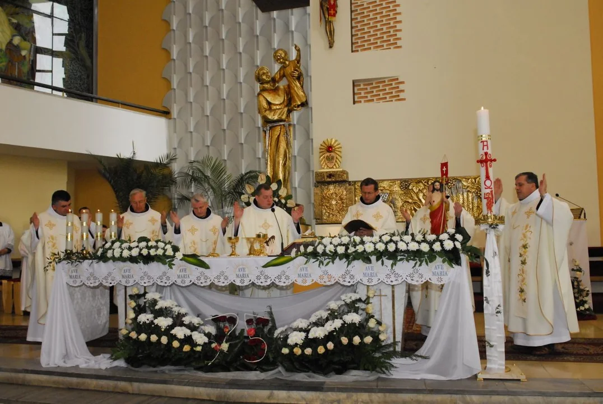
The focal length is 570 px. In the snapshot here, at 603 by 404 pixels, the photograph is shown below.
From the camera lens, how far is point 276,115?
8.55 m

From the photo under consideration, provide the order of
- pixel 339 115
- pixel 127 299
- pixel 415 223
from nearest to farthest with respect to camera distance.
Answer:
pixel 127 299 → pixel 415 223 → pixel 339 115

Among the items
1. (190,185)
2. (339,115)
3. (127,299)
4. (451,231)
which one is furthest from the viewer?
(190,185)

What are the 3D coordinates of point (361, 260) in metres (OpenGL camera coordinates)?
(0.51, -0.49, -4.86)

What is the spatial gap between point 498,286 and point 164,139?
9.96m

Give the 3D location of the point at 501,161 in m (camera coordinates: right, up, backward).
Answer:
(3.17, 0.63, -9.09)

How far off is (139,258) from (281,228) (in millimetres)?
1811

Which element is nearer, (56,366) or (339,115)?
(56,366)

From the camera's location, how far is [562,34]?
895 centimetres

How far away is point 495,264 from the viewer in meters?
4.64

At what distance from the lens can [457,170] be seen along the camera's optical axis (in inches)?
364

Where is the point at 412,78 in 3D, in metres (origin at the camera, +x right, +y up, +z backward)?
(1.85, 2.05, -9.56)

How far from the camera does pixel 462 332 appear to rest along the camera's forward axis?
4.63 metres

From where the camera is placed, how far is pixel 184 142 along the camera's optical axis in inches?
514

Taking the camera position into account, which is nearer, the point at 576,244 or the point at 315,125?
the point at 576,244

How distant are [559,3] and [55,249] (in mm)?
8271

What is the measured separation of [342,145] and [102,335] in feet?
16.5

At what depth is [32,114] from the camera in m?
10.5

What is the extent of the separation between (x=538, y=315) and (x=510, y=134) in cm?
419

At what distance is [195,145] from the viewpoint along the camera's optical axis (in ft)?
42.5

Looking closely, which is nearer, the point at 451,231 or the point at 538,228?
the point at 451,231

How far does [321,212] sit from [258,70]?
2.53m

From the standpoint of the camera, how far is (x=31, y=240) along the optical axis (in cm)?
738
